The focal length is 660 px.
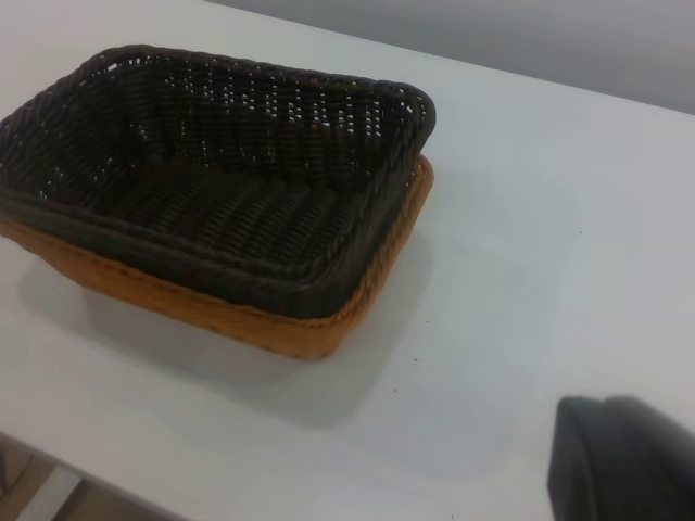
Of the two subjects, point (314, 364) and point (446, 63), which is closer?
point (314, 364)

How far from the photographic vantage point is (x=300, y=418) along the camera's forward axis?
439 mm

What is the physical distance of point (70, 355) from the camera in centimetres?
47.1

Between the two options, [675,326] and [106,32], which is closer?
[675,326]

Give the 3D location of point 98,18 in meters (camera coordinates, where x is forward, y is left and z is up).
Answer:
(0.762, 0.278, 0.283)

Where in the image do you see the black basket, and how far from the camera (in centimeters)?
[216,185], 56.5 centimeters

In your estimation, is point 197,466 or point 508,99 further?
point 508,99

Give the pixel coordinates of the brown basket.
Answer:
(260, 326)

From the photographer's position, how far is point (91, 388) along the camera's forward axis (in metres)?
0.455

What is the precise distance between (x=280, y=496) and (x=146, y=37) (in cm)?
54.6

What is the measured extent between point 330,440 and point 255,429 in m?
0.050

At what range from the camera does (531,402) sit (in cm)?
44.5

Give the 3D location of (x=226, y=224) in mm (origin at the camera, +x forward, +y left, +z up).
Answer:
(534, 93, 34)

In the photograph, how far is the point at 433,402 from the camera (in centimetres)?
44.5

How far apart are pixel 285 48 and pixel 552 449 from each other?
0.506m

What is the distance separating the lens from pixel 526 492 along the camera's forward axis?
16.16 inches

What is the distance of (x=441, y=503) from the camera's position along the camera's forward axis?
403 mm

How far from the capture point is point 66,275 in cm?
48.2

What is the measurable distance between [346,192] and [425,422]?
207 mm
